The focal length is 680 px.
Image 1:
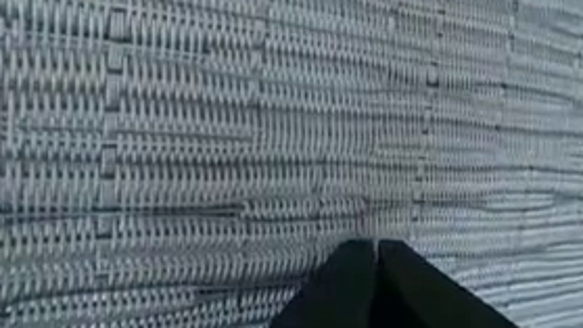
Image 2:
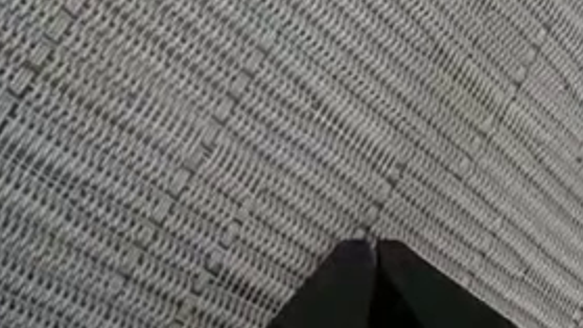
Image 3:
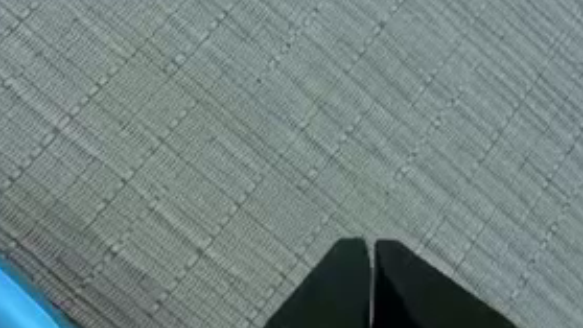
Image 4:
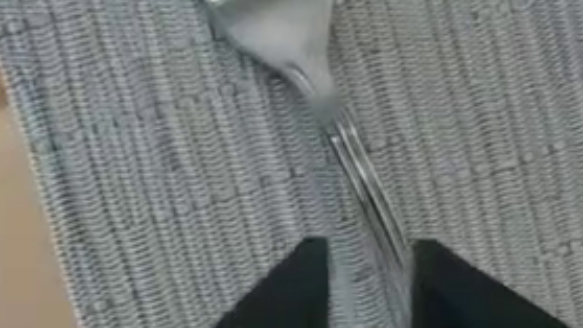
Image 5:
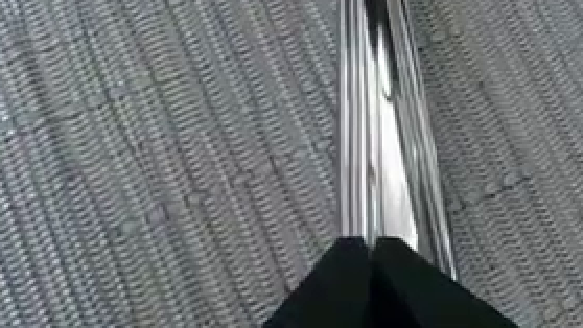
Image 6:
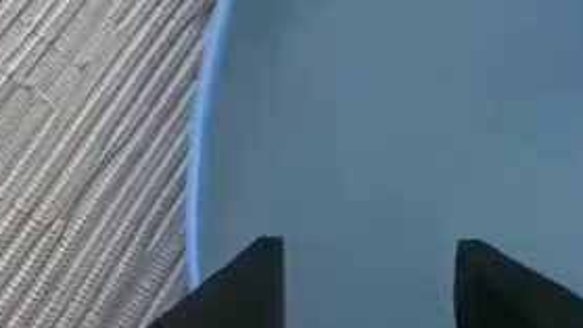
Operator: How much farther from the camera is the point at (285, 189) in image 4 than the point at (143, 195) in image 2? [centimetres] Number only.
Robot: 3.9
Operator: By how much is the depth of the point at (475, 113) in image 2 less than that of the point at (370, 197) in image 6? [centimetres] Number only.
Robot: 7.2
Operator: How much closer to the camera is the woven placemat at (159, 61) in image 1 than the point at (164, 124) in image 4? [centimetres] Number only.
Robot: 4.9
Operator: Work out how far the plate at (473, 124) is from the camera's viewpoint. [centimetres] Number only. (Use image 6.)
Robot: 21.7
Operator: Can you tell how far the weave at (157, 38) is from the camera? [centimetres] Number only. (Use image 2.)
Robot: 9.4
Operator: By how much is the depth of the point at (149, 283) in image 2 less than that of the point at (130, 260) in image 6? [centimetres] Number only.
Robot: 5.1
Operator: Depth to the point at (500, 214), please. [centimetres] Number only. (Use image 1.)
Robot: 12.1
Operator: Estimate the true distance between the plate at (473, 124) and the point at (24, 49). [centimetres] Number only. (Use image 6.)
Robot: 13.9
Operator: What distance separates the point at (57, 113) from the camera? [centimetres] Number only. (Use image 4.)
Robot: 12.7
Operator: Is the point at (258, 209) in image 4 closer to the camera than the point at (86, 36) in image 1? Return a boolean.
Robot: False
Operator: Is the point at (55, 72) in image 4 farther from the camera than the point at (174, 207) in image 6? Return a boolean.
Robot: False
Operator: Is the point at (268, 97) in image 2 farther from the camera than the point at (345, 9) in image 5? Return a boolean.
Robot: False
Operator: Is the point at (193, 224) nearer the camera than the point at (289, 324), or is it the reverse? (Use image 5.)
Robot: point at (289, 324)
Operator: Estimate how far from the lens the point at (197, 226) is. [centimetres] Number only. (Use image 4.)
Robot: 13.3
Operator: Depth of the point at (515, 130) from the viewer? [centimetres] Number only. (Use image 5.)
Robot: 12.5
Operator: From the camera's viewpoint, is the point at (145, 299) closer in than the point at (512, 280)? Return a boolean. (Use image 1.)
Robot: True
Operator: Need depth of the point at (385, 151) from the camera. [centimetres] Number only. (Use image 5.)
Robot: 11.8
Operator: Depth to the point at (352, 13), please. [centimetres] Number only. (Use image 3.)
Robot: 22.6
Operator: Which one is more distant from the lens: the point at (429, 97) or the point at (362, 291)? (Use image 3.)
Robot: point at (429, 97)
